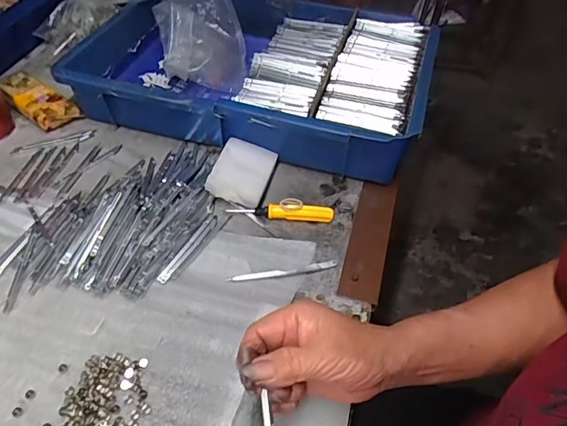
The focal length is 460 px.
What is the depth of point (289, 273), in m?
0.446
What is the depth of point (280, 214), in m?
0.488
